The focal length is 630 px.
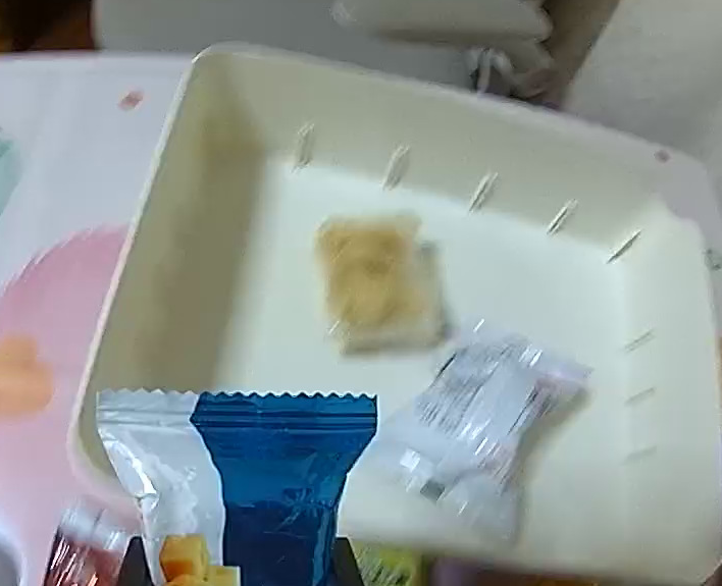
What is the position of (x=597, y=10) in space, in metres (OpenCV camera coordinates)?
(0.266, -0.310, 0.601)

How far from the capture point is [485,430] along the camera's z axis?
31.4cm

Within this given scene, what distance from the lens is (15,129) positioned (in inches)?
14.82

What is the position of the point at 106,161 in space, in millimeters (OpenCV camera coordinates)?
(-160, -90, 378)

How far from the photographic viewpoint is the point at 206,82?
1.086ft

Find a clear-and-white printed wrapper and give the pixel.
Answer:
(478,423)

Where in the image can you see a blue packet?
(285,504)

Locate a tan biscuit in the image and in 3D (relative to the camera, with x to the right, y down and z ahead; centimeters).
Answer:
(376, 280), at (0.9, -0.7, 34.7)

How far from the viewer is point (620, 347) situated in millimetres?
404

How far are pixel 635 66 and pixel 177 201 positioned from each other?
19.15 inches

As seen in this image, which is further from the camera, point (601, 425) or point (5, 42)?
point (5, 42)

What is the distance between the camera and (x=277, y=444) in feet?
0.326

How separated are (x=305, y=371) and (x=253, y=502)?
0.807 ft

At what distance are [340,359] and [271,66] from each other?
16.9cm

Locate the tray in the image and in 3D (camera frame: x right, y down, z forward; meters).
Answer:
(132, 280), at (-0.101, -0.007, 0.267)

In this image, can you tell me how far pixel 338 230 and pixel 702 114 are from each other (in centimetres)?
42.5

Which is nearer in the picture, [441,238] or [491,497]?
[491,497]

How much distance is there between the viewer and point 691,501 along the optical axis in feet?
0.968

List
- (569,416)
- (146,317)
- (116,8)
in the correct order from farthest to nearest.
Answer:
(116,8)
(569,416)
(146,317)

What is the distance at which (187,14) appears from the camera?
2.421 ft

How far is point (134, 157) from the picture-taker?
1.260ft
